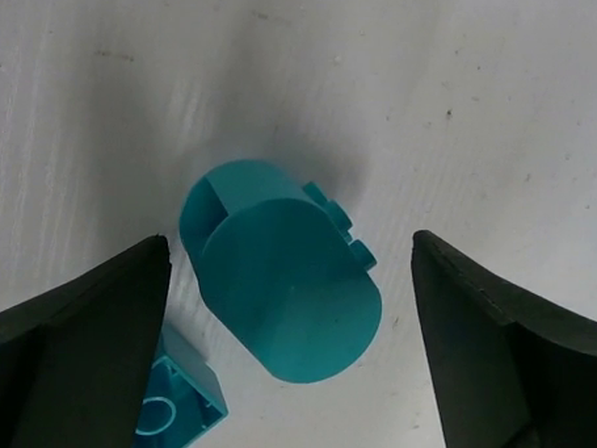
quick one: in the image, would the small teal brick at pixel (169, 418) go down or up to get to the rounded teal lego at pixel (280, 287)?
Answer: Up
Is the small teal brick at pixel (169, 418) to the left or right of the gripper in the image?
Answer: Left
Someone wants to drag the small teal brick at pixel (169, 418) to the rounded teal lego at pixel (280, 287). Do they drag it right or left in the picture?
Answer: Right
